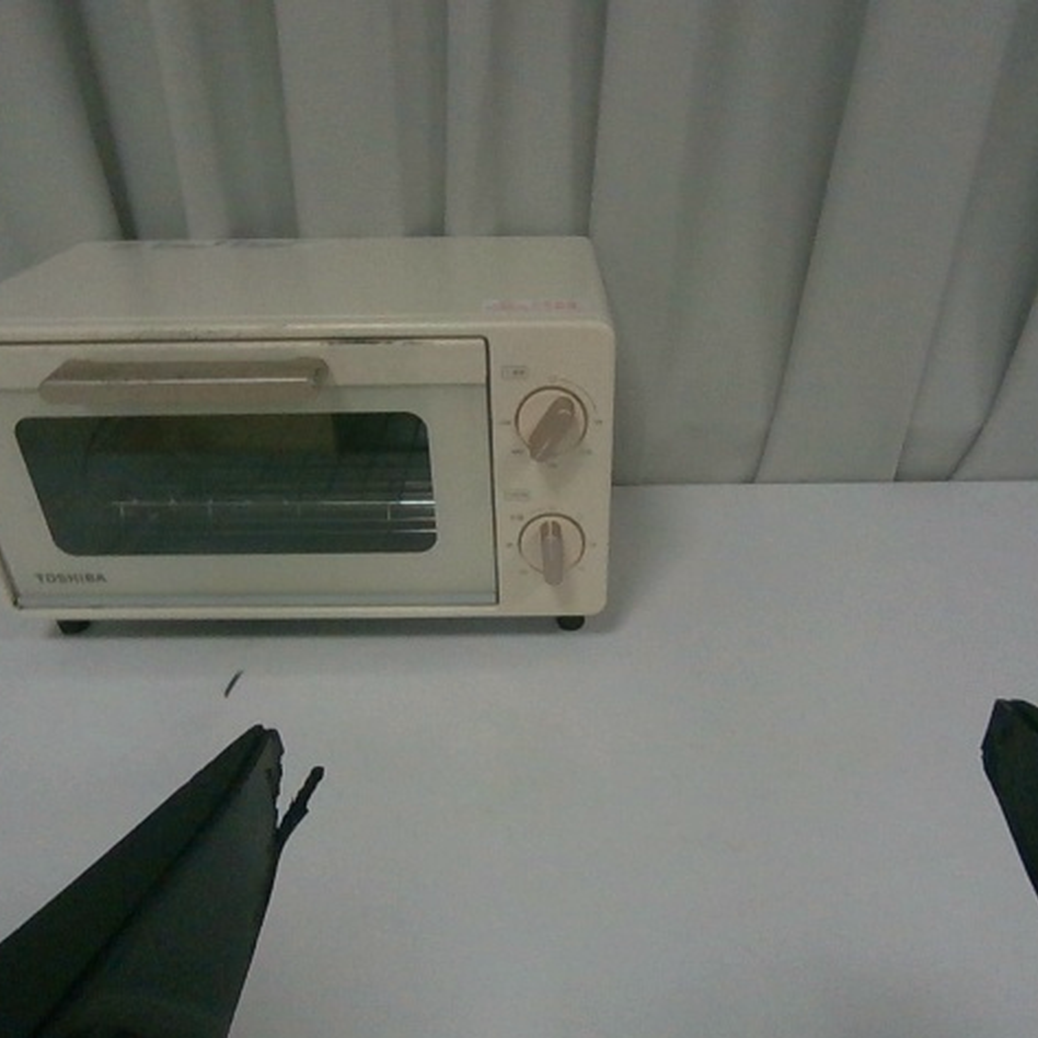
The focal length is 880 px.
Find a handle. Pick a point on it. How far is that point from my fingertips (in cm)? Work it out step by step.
Where the fingertips would meet: pixel (597, 732), depth ≈ 10.0 cm
Handle: pixel (82, 382), depth ≈ 40.4 cm
Ahead = object depth − fingertip depth = 40.4 − 10.0 = 30.4 cm
Right of the fingertips ≈ -21.6 cm
Down from the fingertips ≈ -9.4 cm
Distance = √(ahead² + right² + down²) = √(30.4² + (-21.6)² + (-9.4)²) = 38.5 cm
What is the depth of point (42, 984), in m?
0.064
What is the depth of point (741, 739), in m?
0.462
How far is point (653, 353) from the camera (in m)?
0.602
